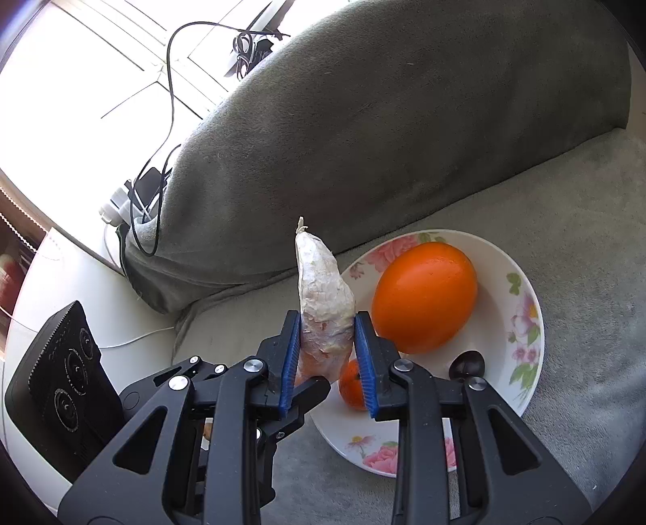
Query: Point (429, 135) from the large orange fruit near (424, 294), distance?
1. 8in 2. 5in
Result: 2
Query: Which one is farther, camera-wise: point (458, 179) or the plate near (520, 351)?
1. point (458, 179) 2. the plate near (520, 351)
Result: 1
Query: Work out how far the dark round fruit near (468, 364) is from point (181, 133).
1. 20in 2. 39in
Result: 2
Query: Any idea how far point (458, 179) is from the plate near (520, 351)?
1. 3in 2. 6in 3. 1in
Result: 2
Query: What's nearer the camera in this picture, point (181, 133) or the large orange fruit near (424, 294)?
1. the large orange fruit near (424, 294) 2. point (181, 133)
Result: 1
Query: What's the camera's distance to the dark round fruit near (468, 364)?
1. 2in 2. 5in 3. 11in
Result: 2
